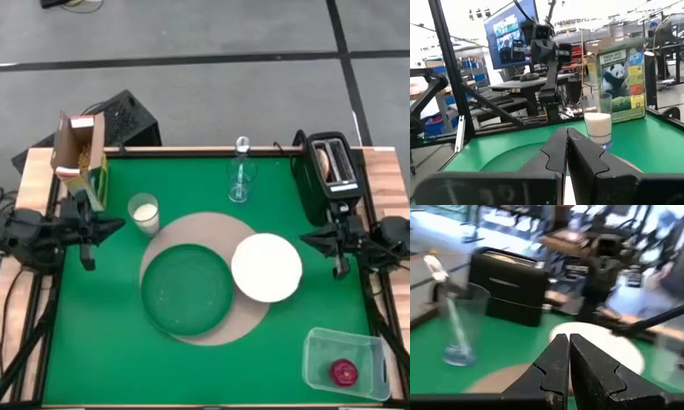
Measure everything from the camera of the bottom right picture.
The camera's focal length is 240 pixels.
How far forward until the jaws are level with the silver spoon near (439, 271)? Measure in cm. 33.7
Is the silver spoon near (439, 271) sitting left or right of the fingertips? left
